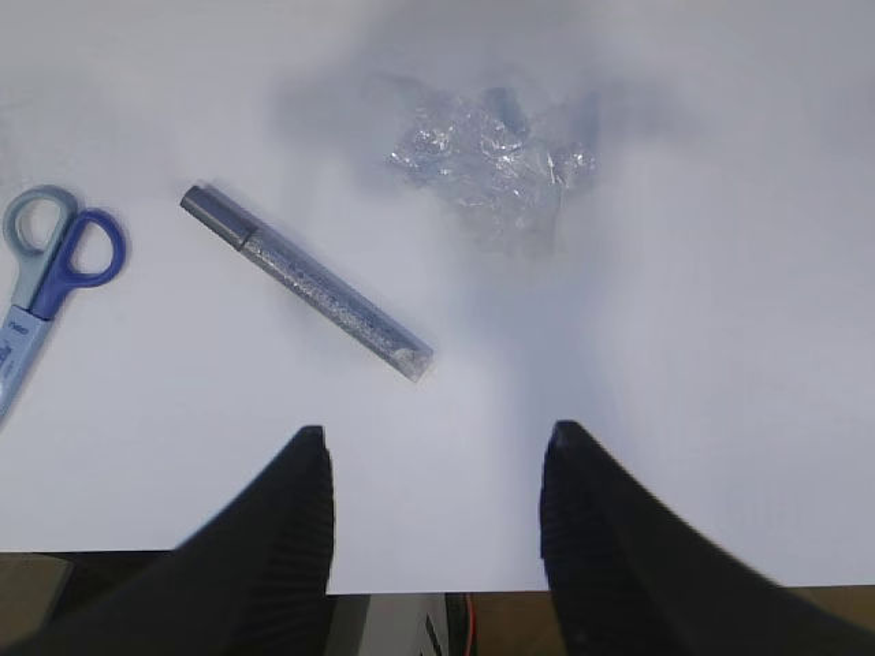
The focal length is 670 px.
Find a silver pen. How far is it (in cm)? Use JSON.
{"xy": [250, 238], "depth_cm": 29.4}
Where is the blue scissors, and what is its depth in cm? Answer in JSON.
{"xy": [49, 274], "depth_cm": 30.4}
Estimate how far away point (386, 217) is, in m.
0.303
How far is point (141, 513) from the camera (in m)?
0.327
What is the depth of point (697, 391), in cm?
31.2
